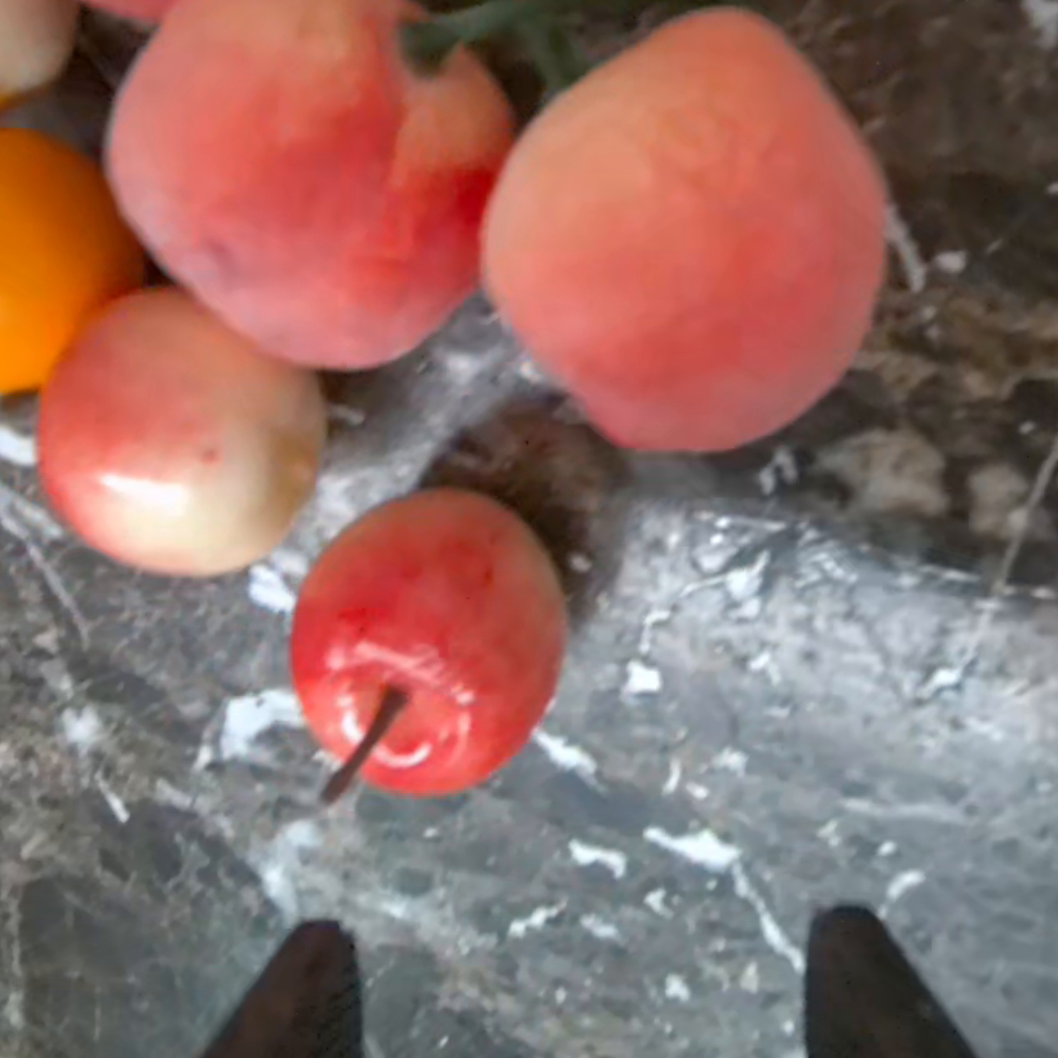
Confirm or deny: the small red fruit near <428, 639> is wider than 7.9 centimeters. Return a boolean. false
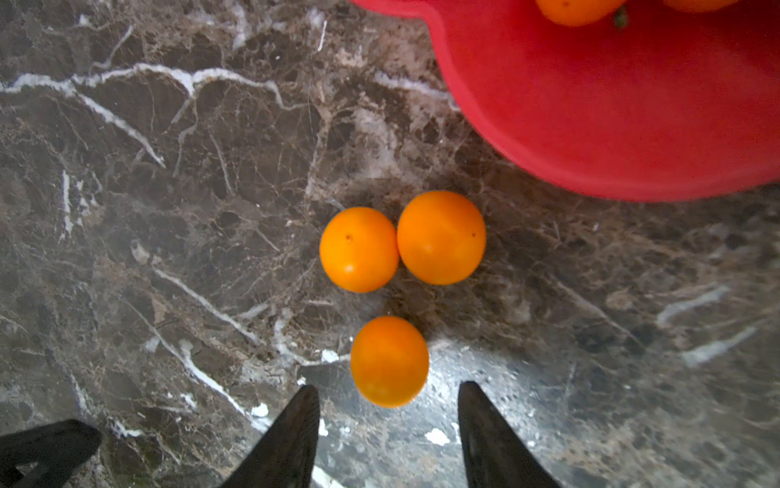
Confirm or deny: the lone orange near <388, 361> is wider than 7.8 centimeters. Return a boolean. false
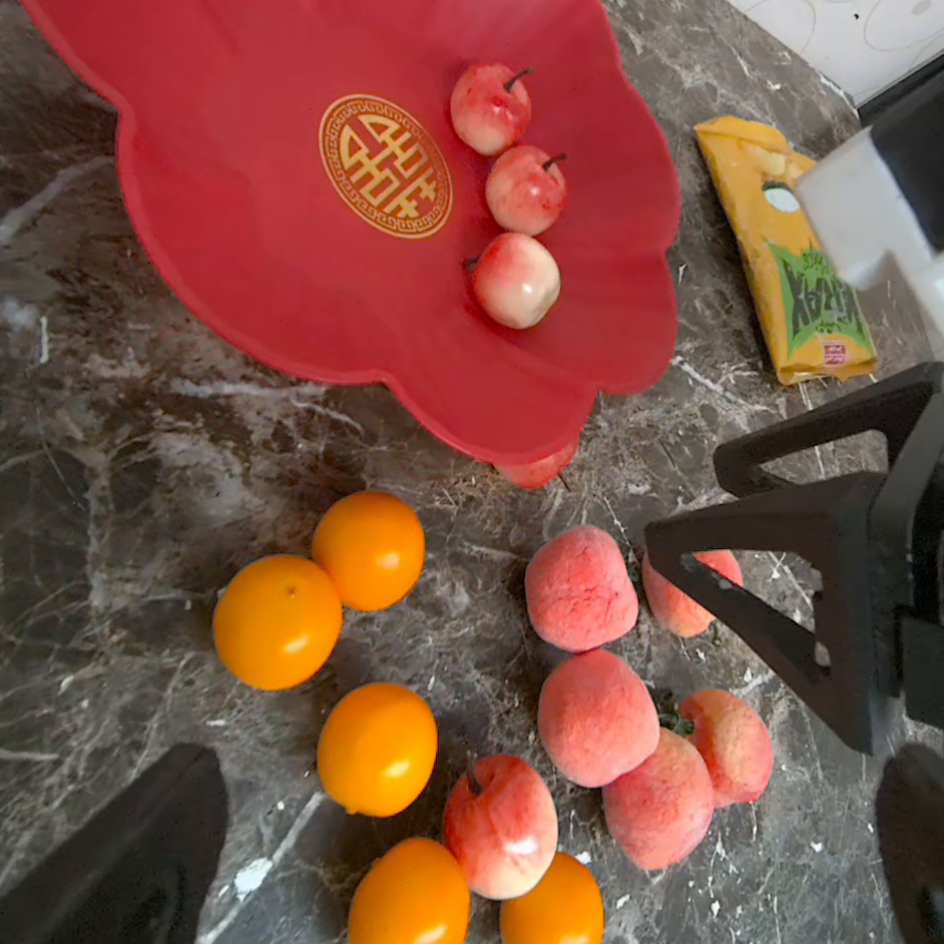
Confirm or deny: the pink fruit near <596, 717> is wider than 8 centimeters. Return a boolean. false
